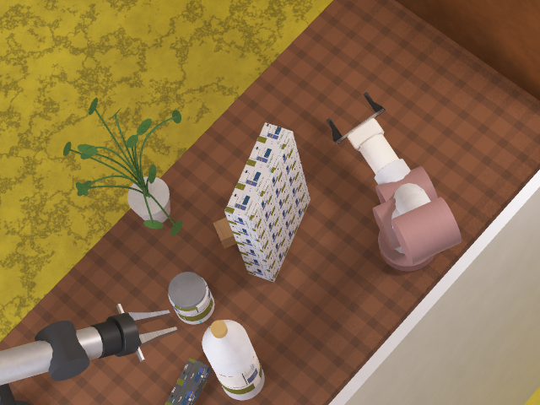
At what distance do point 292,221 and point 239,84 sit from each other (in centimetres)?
116.8

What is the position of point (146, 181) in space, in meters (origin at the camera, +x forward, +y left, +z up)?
(3.204, 0.255, 0.043)

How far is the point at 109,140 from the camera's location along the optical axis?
428.7 cm

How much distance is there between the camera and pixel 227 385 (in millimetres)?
3045

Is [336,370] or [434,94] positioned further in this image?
[434,94]

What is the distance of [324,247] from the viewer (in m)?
3.24

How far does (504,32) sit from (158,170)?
4.380 ft

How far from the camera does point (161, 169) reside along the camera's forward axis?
422.9 cm

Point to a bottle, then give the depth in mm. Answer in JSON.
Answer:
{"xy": [233, 359], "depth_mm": 2911}

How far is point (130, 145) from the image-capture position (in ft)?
10.16

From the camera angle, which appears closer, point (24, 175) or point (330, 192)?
point (330, 192)

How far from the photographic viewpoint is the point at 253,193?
116.17 inches

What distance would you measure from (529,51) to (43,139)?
163.8 cm

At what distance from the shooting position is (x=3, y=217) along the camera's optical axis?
4232mm

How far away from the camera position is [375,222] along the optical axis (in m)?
3.25

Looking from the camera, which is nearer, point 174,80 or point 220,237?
point 220,237

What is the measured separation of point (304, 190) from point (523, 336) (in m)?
0.58

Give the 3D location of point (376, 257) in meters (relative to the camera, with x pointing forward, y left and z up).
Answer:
(3.213, -0.221, -0.114)
